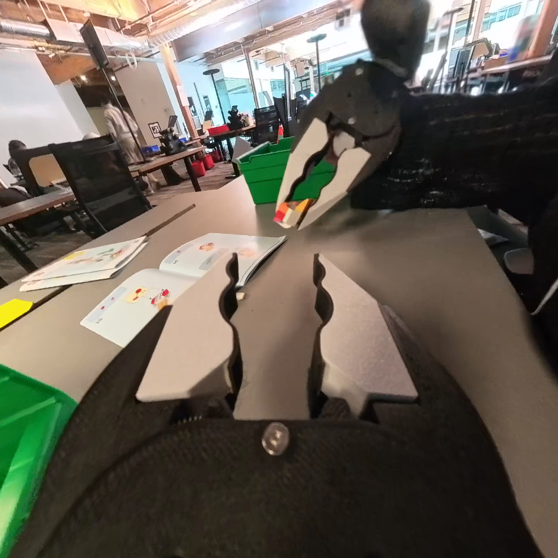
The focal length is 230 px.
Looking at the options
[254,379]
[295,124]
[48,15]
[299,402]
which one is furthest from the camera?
[48,15]

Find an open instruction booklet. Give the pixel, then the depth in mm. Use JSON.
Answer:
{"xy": [169, 289], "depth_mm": 294}

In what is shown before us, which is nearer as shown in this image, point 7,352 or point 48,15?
point 7,352

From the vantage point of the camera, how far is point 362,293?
100mm

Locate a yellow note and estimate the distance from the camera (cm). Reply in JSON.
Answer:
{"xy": [12, 309], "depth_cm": 35.9}

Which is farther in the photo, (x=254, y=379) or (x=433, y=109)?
(x=433, y=109)

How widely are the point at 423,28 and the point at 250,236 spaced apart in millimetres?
312

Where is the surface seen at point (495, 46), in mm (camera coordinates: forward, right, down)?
(3742, 3468, -3724)

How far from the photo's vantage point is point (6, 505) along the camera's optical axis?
4.03 inches

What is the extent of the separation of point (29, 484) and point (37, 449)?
0.053 feet

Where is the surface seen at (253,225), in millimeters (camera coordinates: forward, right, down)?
(448, -49, -102)

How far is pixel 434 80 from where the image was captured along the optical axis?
3808 mm

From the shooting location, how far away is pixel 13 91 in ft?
15.454

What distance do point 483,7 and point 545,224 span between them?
6.919 metres

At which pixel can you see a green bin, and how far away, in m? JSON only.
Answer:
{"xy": [265, 172], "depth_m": 0.486}

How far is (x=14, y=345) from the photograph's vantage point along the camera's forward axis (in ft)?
0.930

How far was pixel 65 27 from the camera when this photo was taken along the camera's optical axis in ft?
13.812

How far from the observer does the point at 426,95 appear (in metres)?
0.277

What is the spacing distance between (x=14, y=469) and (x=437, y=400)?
0.618ft

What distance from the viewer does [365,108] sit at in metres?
0.224
